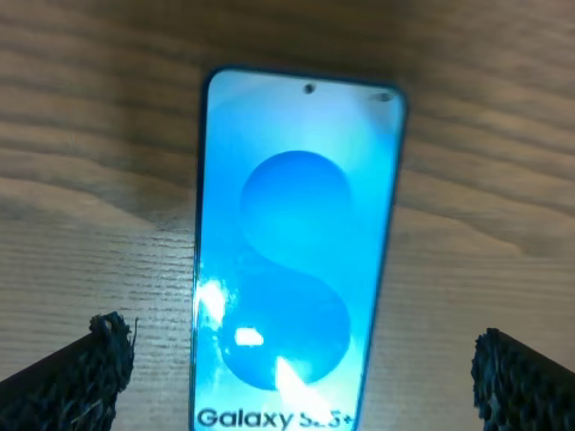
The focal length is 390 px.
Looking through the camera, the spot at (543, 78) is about 16 centimetres away.
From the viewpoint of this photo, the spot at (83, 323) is 16 centimetres away.
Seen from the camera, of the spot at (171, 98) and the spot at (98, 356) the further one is the spot at (171, 98).
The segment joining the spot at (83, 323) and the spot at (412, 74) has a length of 17 centimetres.
